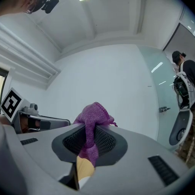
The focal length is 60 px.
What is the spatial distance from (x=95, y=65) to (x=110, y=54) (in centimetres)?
41.0

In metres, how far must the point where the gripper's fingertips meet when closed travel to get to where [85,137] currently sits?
0.028

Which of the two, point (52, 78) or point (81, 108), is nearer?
point (81, 108)

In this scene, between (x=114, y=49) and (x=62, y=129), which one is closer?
(x=62, y=129)

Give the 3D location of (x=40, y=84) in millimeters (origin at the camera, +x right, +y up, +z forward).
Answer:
(-1516, 335, 1084)

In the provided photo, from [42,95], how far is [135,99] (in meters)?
2.077

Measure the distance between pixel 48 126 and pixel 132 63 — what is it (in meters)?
1.322

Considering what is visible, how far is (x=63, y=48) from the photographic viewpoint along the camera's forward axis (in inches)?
61.62

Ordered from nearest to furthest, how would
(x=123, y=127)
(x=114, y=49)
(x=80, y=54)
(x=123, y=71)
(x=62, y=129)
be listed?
(x=62, y=129), (x=123, y=127), (x=123, y=71), (x=114, y=49), (x=80, y=54)

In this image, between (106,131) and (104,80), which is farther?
(104,80)

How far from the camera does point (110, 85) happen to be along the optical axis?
0.924 metres

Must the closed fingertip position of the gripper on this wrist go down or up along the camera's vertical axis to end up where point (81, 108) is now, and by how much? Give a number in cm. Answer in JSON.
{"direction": "down", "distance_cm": 13.9}

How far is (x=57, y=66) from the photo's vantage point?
1.297 metres

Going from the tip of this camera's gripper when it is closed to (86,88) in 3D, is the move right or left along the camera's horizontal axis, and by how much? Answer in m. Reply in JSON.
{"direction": "left", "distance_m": 0.182}

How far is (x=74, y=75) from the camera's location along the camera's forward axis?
1099 mm

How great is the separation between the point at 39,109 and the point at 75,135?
5.740 feet

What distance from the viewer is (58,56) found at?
1509mm

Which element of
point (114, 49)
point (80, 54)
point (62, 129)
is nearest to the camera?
point (62, 129)

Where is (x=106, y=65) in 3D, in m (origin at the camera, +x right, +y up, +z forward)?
(0.184, 0.603, 0.993)

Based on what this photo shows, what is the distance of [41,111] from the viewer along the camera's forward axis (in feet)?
3.694

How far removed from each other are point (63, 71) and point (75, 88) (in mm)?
650

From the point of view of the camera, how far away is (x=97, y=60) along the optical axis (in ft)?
3.452

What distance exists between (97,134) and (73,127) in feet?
0.139

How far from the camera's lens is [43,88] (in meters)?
1.199

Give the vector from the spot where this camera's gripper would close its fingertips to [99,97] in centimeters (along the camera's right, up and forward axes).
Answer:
(5.7, 5.3, 82.0)

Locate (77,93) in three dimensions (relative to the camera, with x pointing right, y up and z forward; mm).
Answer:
(-361, 80, 1016)

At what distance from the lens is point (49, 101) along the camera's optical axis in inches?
45.33
